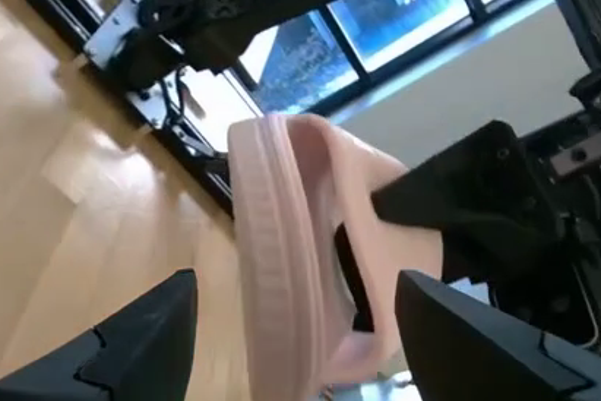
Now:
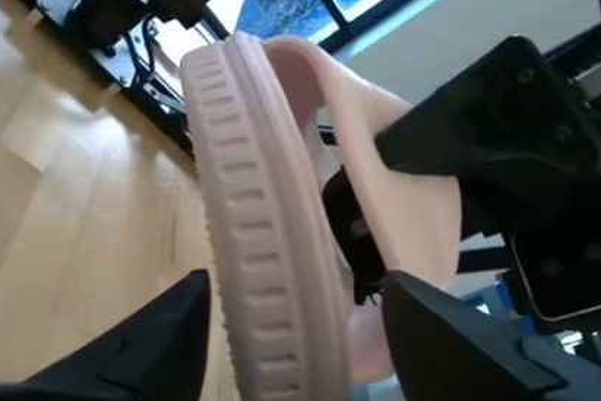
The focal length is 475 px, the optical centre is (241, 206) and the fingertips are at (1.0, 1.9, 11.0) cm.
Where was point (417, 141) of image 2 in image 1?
[407, 200]
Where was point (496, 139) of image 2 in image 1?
[475, 203]
